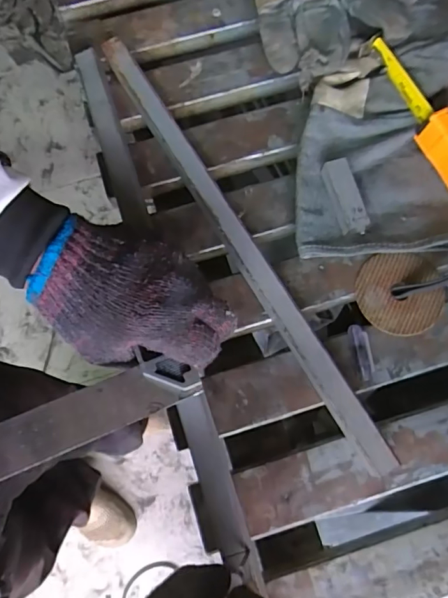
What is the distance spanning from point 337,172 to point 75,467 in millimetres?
901

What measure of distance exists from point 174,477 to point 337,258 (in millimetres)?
916

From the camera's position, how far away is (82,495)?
957 mm

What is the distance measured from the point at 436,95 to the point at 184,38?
0.253 meters

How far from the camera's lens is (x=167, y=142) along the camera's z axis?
41.0cm

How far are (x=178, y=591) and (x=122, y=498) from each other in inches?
37.31

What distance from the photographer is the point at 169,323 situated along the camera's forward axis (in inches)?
11.45

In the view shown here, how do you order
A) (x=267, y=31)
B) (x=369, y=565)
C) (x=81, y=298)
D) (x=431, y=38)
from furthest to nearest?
1. (x=267, y=31)
2. (x=431, y=38)
3. (x=369, y=565)
4. (x=81, y=298)

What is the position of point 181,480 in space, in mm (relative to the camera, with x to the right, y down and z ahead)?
(-105, 449, 1140)

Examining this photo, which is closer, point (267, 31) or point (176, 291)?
point (176, 291)

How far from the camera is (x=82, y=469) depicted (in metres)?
1.051

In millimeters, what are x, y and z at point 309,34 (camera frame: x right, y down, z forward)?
(79, -242, 421)

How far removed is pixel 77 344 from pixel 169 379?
66 millimetres

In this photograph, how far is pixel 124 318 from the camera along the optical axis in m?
0.289

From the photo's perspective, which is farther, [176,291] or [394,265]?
[394,265]

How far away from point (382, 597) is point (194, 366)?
0.212m

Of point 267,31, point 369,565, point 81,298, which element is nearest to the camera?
point 81,298

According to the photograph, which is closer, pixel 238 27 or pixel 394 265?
pixel 394 265

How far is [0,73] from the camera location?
1.458m

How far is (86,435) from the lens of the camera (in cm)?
29.5

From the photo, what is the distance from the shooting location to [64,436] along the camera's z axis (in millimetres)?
295

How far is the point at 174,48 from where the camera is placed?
1.547ft

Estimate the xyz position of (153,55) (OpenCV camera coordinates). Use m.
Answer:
(-0.073, -0.250, 0.474)
